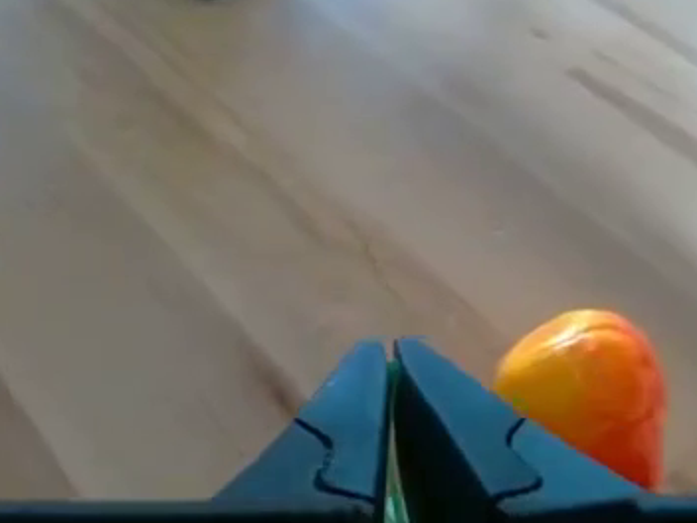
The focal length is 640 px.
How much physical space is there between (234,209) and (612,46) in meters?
0.146

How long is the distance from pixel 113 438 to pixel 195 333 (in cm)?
2.7

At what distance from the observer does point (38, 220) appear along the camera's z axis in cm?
14.7

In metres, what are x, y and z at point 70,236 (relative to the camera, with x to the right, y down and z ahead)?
(-0.064, -0.006, 0.146)

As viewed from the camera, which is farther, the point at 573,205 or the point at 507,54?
the point at 507,54

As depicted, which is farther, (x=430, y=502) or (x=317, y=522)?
(x=430, y=502)

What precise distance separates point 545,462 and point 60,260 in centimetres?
11.6

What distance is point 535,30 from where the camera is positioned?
0.217 metres

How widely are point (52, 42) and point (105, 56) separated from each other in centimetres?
1.7

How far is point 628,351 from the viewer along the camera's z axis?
11.5 cm

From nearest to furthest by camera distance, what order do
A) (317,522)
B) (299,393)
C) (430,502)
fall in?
(317,522) → (430,502) → (299,393)

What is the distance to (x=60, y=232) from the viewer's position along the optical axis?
0.146m

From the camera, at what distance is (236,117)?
0.572 ft

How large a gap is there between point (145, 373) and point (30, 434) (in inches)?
0.93

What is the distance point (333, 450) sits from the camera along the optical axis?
6.6 cm

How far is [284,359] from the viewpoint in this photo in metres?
0.136

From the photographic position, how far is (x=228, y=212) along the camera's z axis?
0.156 metres

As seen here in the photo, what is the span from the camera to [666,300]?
15.9cm

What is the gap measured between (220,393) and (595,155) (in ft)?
0.412

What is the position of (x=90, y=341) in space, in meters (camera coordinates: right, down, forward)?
(-0.054, 0.017, 0.132)

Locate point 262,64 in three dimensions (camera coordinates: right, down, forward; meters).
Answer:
(-0.026, -0.059, 0.189)

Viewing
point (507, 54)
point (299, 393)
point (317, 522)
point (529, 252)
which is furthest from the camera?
point (507, 54)
